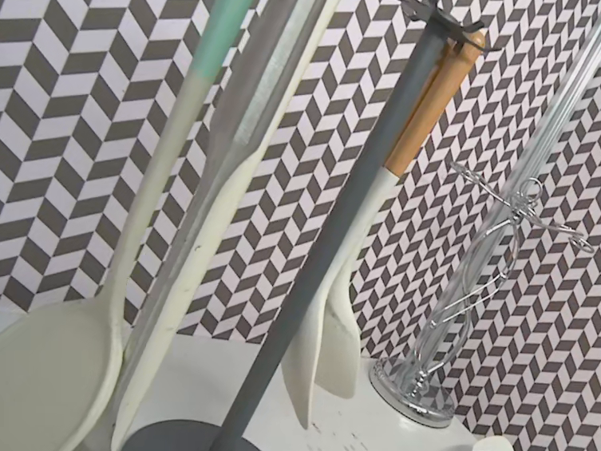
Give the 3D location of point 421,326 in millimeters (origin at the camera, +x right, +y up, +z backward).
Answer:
(227, -175, -946)

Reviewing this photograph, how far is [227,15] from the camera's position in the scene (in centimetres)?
24.9

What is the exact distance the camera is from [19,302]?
1.959ft

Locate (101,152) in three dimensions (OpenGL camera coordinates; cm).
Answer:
(-17.4, 6.1, -57.1)

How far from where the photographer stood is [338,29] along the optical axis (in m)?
0.62

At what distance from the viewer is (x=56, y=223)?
22.89 inches

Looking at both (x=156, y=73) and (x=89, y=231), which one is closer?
(x=156, y=73)

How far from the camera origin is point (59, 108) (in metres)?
0.54

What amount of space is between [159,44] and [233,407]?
0.32 m

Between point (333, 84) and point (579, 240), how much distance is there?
44.9 centimetres

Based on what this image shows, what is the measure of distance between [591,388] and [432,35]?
0.61 meters

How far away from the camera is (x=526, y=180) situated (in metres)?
0.89

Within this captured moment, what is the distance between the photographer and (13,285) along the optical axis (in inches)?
23.13

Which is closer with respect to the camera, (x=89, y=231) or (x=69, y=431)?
(x=69, y=431)

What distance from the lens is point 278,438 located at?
0.58 meters

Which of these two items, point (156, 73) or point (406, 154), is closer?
point (406, 154)

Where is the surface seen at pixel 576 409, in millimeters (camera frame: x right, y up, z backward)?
(425, -268, -742)

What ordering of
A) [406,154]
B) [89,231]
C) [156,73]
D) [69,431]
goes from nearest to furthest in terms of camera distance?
[69,431] → [406,154] → [156,73] → [89,231]

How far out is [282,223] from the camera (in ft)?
2.29

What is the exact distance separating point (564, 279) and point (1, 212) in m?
0.73

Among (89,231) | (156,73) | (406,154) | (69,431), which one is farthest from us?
(89,231)

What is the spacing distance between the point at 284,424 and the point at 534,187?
580mm

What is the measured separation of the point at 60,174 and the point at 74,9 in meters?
0.14
